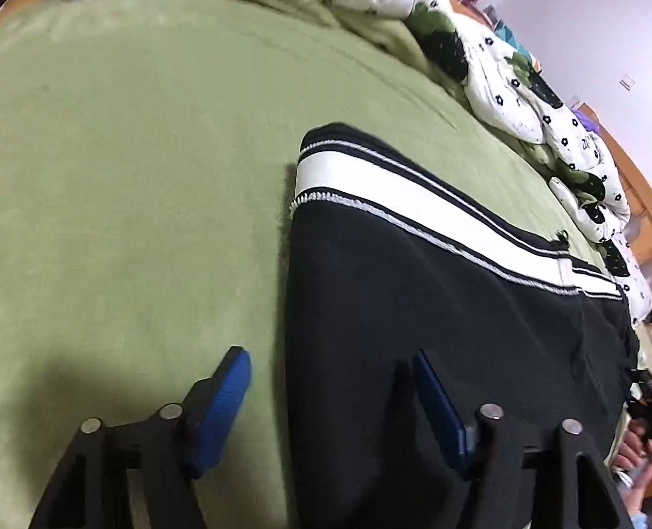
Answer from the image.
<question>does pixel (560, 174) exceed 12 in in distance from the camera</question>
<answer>yes</answer>
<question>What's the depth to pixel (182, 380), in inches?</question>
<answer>3.7 in.</answer>
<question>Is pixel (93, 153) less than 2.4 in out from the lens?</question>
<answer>no</answer>
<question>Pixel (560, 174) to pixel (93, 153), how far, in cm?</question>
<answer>Around 97.6 cm, point to point.</answer>
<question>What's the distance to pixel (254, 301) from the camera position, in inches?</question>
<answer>About 4.9 in from the camera.</answer>
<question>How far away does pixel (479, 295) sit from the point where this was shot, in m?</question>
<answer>0.161 m from the camera.</answer>
